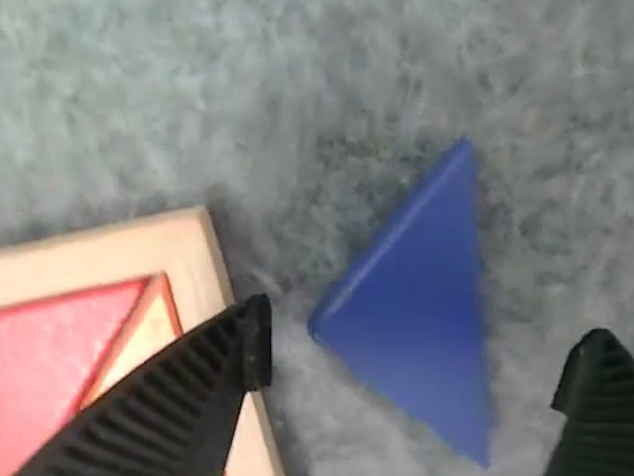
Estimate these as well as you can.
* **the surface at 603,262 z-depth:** 14.4 cm.
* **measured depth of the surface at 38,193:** 15.4 cm.
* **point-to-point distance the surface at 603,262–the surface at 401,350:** 5.1 cm.
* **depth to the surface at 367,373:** 14.1 cm.
